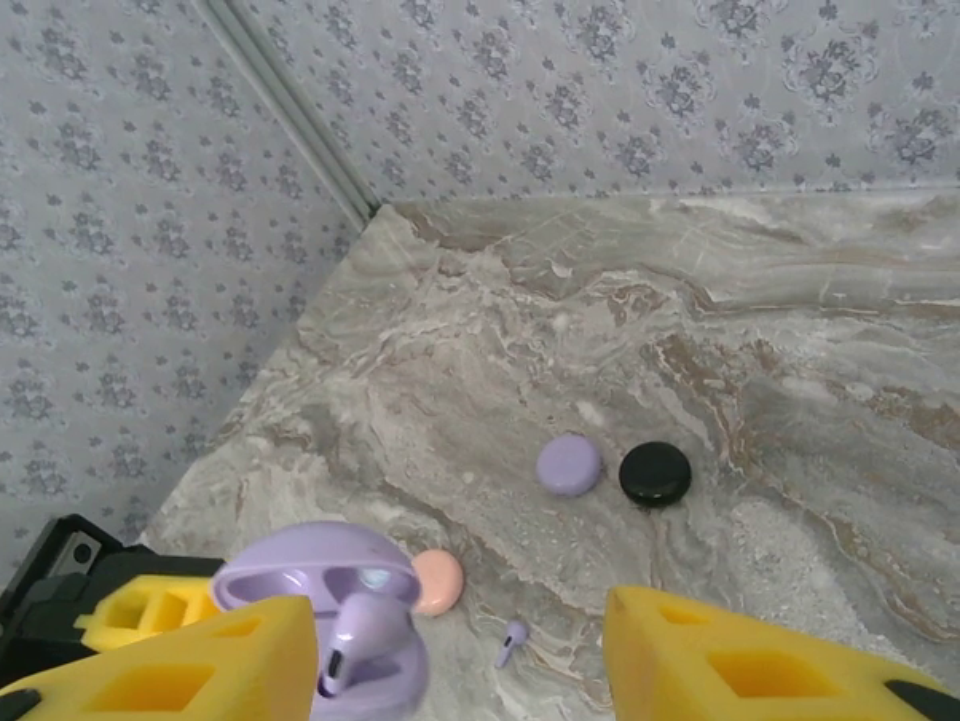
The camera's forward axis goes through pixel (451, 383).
Suppose the camera sits at the origin with axes x right, y down, z forward. Where, in meters, is the lilac earbud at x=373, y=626?
(-0.016, 0.050, 0.128)
